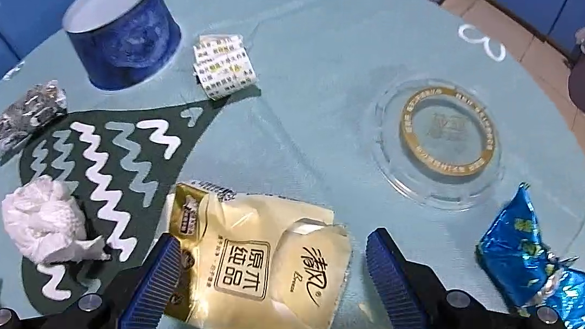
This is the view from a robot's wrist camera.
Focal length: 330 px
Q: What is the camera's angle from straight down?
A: Approximately 28°
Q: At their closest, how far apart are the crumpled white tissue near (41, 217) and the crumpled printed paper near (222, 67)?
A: Approximately 93 mm
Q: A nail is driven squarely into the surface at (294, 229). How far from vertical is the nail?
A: Approximately 22°
